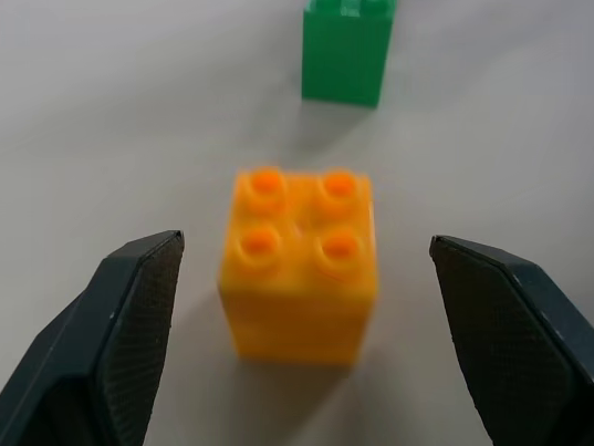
### Depth of the yellow block located at [299, 266] from the viewer in inches? No need to be exact.
3 in

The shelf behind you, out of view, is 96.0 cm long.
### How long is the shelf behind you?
The shelf behind me is 96.0 cm long.

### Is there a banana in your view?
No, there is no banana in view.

### Okay, the green block located at [348, 33] versus the spot at [318, 372]: which one's closer to the camera?
The spot at [318, 372]

### I want to know how far the spot at [485, 52] is from the camera. Answer in inches. No need to be exact.
7 in

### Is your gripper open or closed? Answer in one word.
Open

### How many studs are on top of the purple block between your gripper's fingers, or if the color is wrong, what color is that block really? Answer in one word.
Orange

### The spot at [367, 84] vs the spot at [165, 322], which is nearer the lens?
The spot at [165, 322]

